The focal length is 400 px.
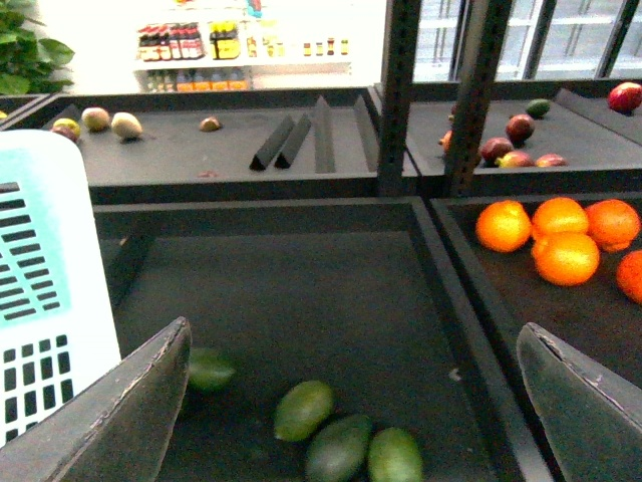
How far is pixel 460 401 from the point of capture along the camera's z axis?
53.1cm

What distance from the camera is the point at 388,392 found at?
0.543m

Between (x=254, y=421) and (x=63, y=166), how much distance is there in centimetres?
36.2

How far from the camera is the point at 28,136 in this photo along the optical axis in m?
0.291

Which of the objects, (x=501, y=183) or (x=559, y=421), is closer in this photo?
(x=559, y=421)

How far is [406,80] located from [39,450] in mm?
740

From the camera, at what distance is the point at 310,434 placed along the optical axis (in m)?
0.480

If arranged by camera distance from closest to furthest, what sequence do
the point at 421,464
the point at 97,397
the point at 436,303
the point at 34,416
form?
the point at 97,397
the point at 34,416
the point at 421,464
the point at 436,303

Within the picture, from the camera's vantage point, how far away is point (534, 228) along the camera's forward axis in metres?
0.768

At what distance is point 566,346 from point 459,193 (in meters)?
0.789

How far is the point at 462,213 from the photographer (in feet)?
2.665

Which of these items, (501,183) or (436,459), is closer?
(436,459)

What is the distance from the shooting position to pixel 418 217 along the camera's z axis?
771 mm

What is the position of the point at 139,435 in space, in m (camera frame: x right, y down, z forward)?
(-0.035, 0.037, 0.076)

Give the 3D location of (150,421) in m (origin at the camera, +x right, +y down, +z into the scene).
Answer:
(-0.034, 0.035, 0.080)

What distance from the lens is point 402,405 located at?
0.525m

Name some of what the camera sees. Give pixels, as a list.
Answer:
- dark shelf bin (301, 291)
